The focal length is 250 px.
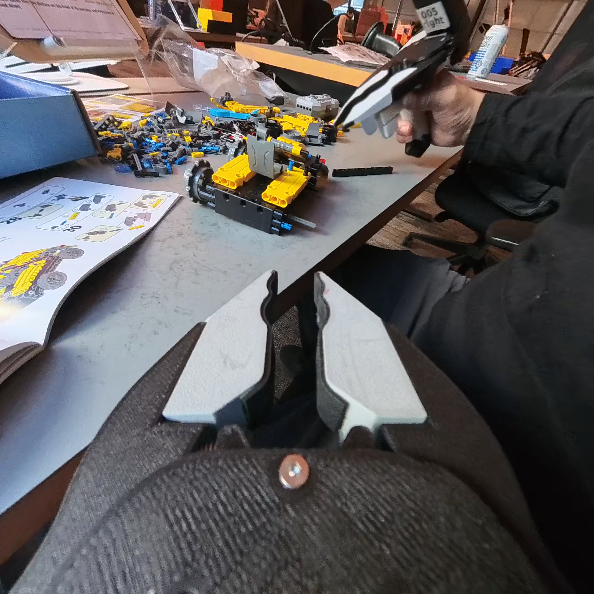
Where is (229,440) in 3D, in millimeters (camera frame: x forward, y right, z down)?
(58, -16, 33)

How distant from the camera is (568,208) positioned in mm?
196

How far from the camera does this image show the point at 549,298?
0.509 ft

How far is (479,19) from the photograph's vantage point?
3.872 m

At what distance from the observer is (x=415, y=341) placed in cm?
26.8

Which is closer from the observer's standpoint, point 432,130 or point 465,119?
point 465,119

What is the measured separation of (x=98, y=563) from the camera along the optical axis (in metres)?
0.039

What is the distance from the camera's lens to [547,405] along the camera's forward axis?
133mm

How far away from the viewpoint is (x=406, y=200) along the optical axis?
35.3 cm

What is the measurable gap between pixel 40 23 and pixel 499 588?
69.0 cm

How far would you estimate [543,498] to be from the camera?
127 millimetres

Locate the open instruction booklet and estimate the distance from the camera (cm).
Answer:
[80, 218], 20.8 cm

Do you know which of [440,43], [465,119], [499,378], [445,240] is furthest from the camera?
[445,240]

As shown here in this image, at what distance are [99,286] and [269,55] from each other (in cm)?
88.9

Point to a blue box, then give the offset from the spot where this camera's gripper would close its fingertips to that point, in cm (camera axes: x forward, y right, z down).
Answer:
(38,128), offset (7.8, -23.8, -14.0)

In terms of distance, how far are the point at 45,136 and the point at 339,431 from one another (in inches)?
13.99

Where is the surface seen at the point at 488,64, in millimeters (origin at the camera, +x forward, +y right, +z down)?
(813, 625, -758)

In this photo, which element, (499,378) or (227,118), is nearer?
(499,378)

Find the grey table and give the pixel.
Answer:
(192, 273)

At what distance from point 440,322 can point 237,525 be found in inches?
9.34

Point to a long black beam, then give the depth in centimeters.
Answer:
[362, 171], 35.0 centimeters
